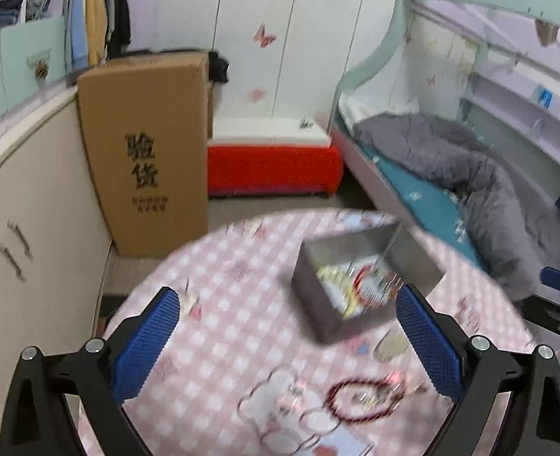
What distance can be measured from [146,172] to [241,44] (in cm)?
87.9

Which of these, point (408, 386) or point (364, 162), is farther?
point (364, 162)

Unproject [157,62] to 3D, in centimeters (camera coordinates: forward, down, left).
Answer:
(67.8, -51.9, 39.7)

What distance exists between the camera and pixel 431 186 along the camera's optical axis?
1.09 meters

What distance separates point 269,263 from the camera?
32.5cm

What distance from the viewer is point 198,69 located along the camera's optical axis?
660 mm

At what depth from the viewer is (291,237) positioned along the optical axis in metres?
0.36

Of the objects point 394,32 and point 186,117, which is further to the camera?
point 394,32

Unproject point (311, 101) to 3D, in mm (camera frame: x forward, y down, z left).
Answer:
(1500, -757, -188)

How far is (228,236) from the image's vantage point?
348mm

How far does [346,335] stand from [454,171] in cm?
110.7

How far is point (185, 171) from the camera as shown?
90.3cm

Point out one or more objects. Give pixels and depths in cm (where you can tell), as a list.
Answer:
- metal tin [320, 296]: 23.7 cm
- pink checked cloth [215, 336]: 24.7 cm
- dark red bead bracelet [361, 397]
- grey duvet [461, 178]: 99.8 cm
- tall cardboard box [149, 151]: 80.5 cm
- pale flat pendant [390, 343]: 25.6 cm

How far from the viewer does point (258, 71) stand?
4.305 ft

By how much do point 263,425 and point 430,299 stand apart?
0.25 m

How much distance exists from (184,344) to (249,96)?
145.5 cm

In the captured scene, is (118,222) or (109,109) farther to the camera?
(118,222)

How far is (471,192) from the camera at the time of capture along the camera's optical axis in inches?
37.29
